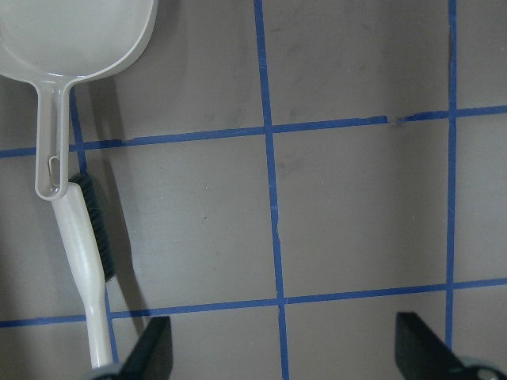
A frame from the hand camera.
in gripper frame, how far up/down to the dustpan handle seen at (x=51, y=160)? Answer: up 66 millimeters
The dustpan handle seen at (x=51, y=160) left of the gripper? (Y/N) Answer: Y
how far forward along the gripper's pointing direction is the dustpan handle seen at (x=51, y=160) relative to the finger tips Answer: ~250 millimeters
